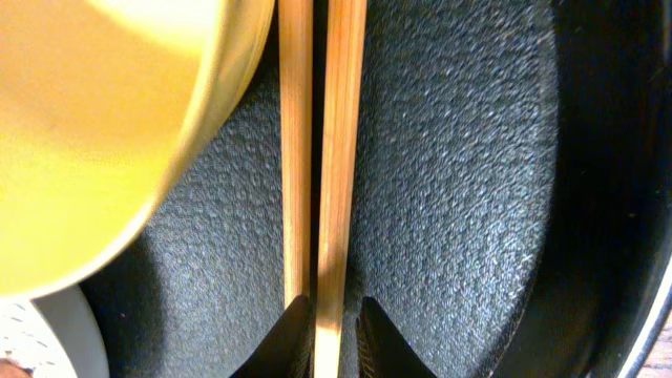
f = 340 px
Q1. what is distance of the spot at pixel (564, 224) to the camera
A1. It's roughly 8.3 centimeters from the lens.

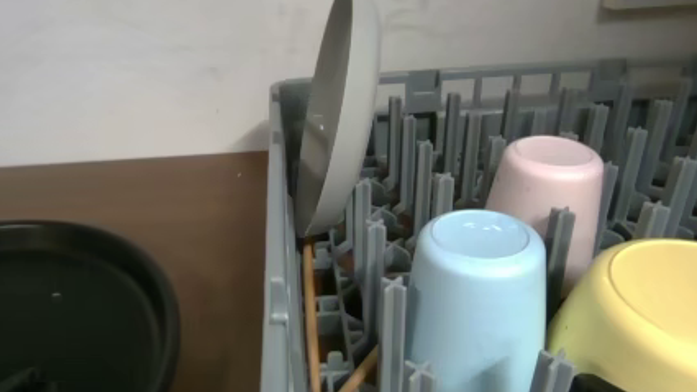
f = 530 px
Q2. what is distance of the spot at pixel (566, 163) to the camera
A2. It's roughly 32.6 centimeters from the lens.

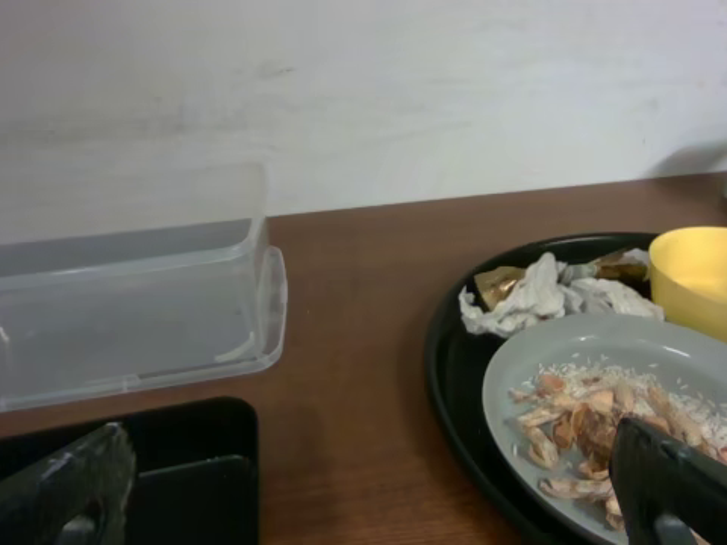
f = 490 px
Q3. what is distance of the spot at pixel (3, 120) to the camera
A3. It's roughly 55.7 centimeters from the lens.

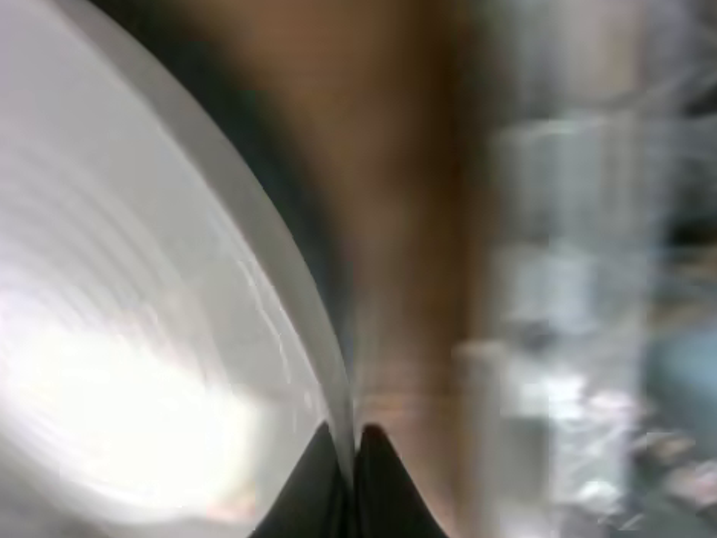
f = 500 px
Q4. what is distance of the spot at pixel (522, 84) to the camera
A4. It's roughly 19.7 centimeters from the lens.

